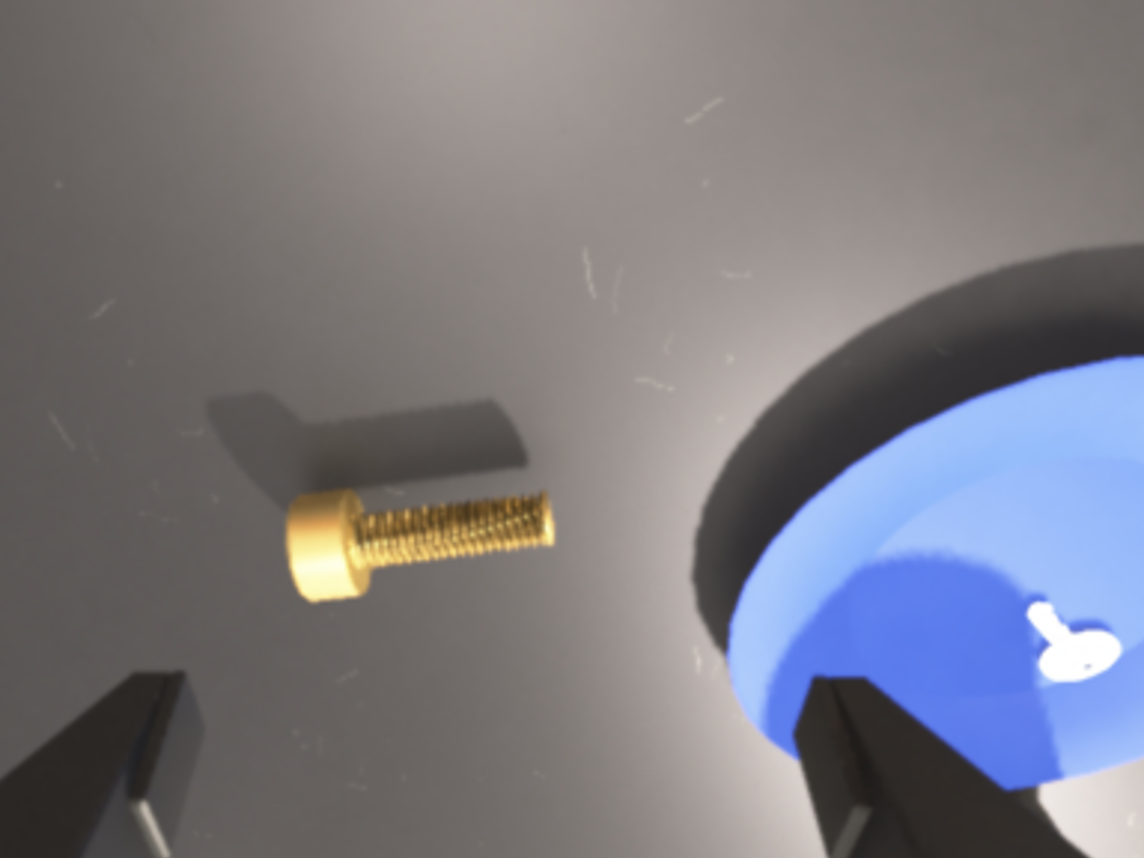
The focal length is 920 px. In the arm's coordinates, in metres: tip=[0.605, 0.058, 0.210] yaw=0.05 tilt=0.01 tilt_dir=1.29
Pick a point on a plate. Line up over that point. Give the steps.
Plate: pixel (1002, 534)
Where the gripper would land: (496, 260)
Error right in the picture ≈ 0.150 m
Error up in the picture ≈ -0.085 m
Picture right, in the arm's axes = (cos(yaw), sin(yaw)) = (cos(0.05), sin(0.05)) = (0.999, 0.050)
Picture up, in the arm's axes = (-sin(yaw), cos(yaw)) = (-0.050, 0.999)
Move = error right × picture right + error up × picture up = 0.150 × (0.999, 0.050) + (-0.085) × (-0.050, 0.999) = (0.154, -0.077) m
Goal = tip + move = (0.605, 0.058) + (0.154, -0.077) = (0.759, -0.019) m
Distance to move = √(0.154² + (-0.077)²) = 0.172 m
Already lined up (within 0.02 m)? 0.172 ≥ 0.02, so no
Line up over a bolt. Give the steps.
Bolt: pixel (358, 540)
Where the gripper would land: (496, 260)
Error right in the picture ≈ -0.038 m
Error up in the picture ≈ -0.075 m
Picture right, in the arm's axes = (cos(yaw), sin(yaw)) = (cos(0.05), sin(0.05)) = (0.999, 0.050)
Picture up, in the arm's axes = (-sin(yaw), cos(yaw)) = (-0.050, 0.999)
Move = error right × picture right + error up × picture up = -0.038 × (0.999, 0.050) + (-0.075) × (-0.050, 0.999) = (-0.034, -0.077) m
Goal = tip + move = (0.605, 0.058) + (-0.034, -0.077) = (0.571, -0.019) m
Distance to move = √((-0.034)² + (-0.077)²) = 0.084 m
Already lined up (within 0.02 m)? 0.084 ≥ 0.02, so no
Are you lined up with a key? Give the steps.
Key: pixel (1071, 644)
Where the gripper would land: (496, 260)
Error right in the picture ≈ 0.188 m
Error up in the picture ≈ -0.131 m
Picture right, in the arm's axes = (cos(yaw), sin(yaw)) = (cos(0.05), sin(0.05)) = (0.999, 0.050)
Picture up, in the arm's axes = (-sin(yaw), cos(yaw)) = (-0.050, 0.999)
Move = error right × picture right + error up × picture up = 0.188 × (0.999, 0.050) + (-0.131) × (-0.050, 0.999) = (0.194, -0.121) m
Goal = tip + move = (0.605, 0.058) + (0.194, -0.121) = (0.799, -0.063) m
Distance to move = √(0.194² + (-0.121)²) = 0.229 m
Lined up (within 0.02 m)? 0.229 ≥ 0.02, so no
